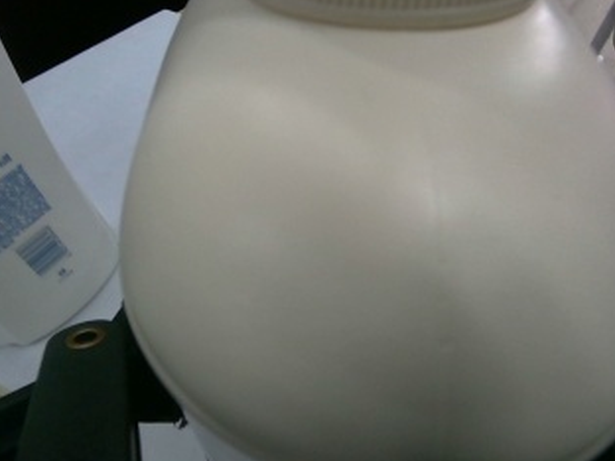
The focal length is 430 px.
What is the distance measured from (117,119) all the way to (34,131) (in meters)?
0.214

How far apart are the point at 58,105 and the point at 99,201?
0.522ft

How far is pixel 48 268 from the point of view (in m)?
0.249

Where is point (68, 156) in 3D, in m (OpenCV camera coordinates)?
(-0.222, -0.069, 0.385)

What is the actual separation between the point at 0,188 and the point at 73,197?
0.048 meters

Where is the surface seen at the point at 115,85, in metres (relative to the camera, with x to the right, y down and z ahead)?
(-0.208, -0.157, 0.453)

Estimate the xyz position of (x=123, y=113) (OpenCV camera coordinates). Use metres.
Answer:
(-0.186, -0.118, 0.422)

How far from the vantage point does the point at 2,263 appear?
224mm

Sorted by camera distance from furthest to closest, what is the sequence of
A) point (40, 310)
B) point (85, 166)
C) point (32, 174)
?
point (85, 166), point (40, 310), point (32, 174)

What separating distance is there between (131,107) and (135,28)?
167mm

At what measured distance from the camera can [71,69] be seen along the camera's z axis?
47.3 cm

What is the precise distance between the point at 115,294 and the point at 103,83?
27.3 centimetres

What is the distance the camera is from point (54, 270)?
0.831ft

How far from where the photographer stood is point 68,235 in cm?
25.4

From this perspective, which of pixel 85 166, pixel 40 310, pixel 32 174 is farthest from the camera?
pixel 85 166

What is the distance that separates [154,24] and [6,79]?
391 mm

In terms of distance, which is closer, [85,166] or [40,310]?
[40,310]

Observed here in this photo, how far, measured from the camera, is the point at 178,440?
23.9 centimetres

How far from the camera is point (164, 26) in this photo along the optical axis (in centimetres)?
53.0

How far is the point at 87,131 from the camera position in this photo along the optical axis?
40.7 cm

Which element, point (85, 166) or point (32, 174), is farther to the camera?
point (85, 166)

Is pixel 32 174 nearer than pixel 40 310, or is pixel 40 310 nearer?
pixel 32 174

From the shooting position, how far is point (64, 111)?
42.6cm
